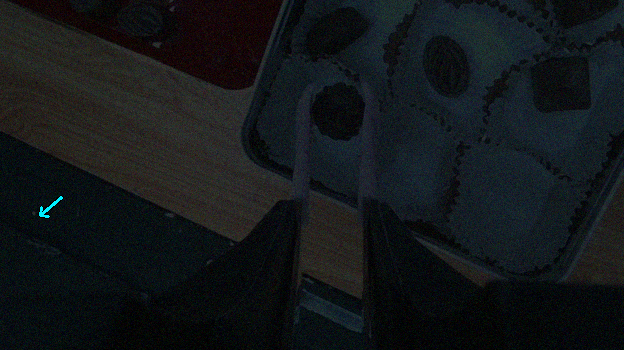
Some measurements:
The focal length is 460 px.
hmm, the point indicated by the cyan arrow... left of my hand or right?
left
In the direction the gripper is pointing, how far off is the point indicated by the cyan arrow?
3.9 inches
